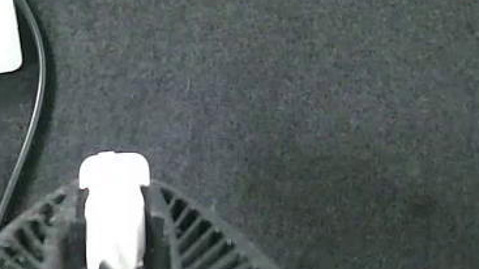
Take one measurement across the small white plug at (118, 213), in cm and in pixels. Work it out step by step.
Real size: about 1.3 cm
Endpoints: (85, 216), (143, 212)
Apparent size = sqrt((143 - 85)^2 + (216 - 212)^2) = 58 px
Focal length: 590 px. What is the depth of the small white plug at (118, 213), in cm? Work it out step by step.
Depth = focal length * real size / apparent size = 590 * 1.3 / 58 = 13.2 cm
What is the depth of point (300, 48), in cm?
19.3
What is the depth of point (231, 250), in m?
0.112
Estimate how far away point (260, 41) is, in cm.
19.5
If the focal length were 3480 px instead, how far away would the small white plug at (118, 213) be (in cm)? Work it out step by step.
Depth = focal length * real size / apparent size = 3480 * 1.3 / 58 = 78.0 cm
